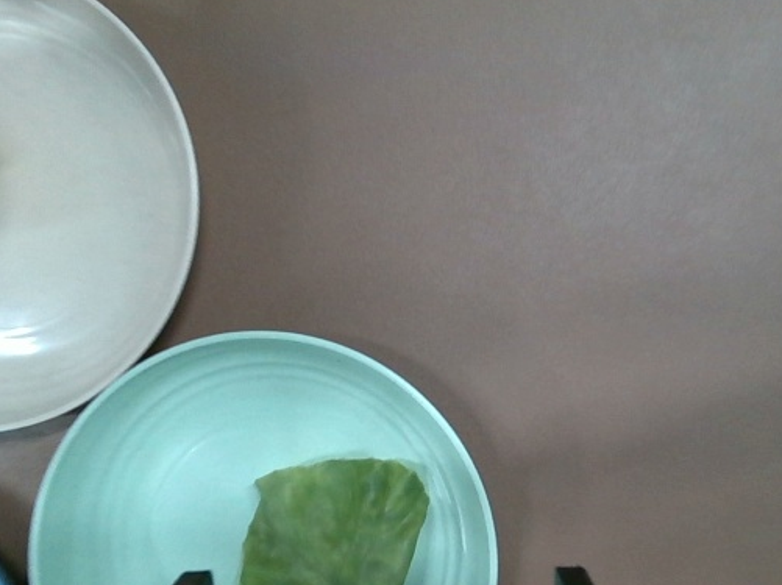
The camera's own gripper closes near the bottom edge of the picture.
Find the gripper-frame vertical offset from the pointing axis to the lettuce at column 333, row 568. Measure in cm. down by 3.7 cm
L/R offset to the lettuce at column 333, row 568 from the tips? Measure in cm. left by 2.7 cm
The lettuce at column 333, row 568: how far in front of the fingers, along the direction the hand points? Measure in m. 0.083 m
